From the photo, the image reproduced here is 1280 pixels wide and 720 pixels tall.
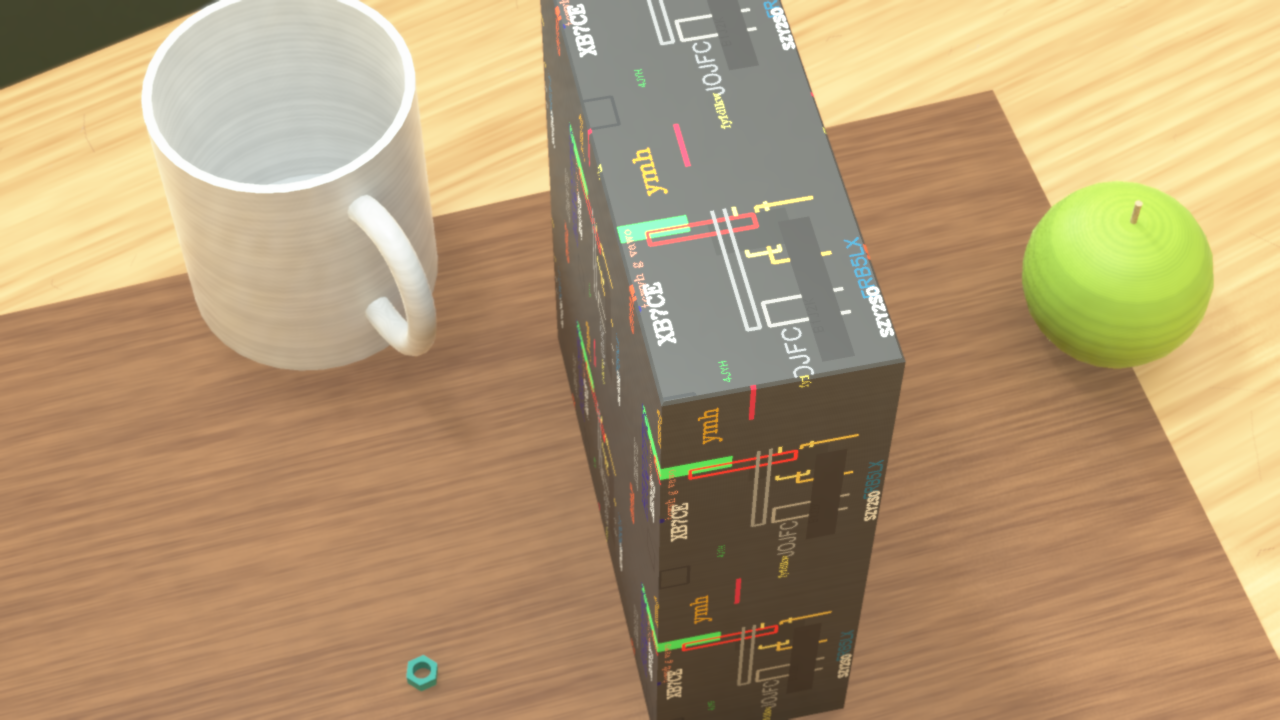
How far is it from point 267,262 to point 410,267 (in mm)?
55

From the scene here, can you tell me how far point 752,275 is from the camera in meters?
0.57

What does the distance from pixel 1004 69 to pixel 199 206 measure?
0.34 metres

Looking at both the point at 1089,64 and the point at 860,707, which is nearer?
the point at 860,707

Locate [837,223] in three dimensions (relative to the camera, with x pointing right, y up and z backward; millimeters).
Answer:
(52, 36, -583)

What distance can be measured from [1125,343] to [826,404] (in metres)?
0.23

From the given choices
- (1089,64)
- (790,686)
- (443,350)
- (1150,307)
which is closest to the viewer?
(790,686)

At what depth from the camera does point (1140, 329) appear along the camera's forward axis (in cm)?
76.2

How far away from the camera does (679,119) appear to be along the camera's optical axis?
603 millimetres

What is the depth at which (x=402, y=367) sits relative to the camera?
0.80 metres

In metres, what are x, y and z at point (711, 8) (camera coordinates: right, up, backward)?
(0.020, 0.099, -0.626)

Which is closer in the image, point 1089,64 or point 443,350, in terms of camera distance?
point 443,350

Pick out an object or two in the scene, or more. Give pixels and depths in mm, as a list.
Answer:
- mug (288, 127): 824 mm

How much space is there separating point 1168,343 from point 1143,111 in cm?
13.9

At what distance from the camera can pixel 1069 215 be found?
772 millimetres

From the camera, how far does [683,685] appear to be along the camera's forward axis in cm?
68.6

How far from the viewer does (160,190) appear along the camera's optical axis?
852mm

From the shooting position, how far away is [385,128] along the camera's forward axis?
810mm
